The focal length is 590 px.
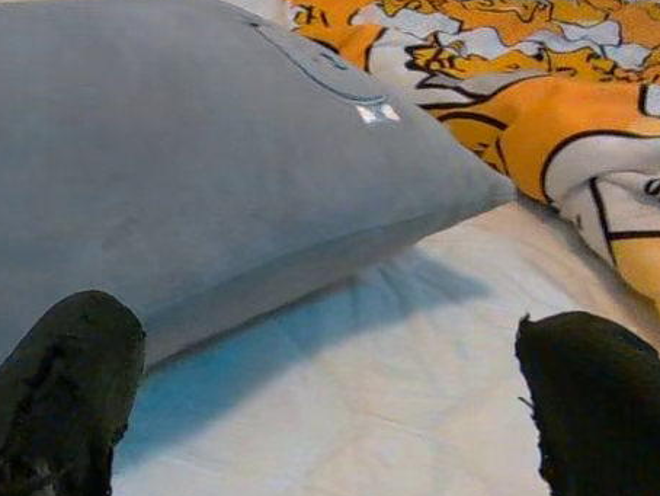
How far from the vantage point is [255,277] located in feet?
0.826

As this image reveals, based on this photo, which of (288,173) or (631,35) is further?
(631,35)

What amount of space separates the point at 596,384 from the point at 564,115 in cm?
40.1

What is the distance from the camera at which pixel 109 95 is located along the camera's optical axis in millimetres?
228

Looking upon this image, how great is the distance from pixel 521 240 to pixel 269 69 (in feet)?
0.822

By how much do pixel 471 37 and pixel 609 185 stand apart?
1.329 feet

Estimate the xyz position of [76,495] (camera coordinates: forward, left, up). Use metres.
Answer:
(0.067, 0.030, -0.030)

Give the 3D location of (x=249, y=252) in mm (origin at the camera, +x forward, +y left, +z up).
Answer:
(242, 34, -2)

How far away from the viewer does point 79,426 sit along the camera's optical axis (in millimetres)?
69

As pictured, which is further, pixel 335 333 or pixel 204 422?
pixel 335 333

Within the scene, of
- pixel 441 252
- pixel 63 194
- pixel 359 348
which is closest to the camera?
pixel 63 194

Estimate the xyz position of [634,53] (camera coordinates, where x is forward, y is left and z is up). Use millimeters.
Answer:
(812, -395, 252)

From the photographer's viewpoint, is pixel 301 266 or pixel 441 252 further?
pixel 441 252

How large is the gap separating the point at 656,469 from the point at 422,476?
229mm

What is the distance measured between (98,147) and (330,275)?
137mm

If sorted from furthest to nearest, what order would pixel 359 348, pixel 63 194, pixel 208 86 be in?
pixel 359 348
pixel 208 86
pixel 63 194

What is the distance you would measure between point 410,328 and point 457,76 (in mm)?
275

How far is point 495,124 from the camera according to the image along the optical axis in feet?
1.601

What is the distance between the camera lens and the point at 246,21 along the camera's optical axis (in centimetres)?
30.4

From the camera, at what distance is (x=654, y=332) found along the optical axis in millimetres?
380

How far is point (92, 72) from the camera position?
23.3cm

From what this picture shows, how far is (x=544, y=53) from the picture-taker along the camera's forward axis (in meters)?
0.733

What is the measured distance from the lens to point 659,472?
0.070 metres
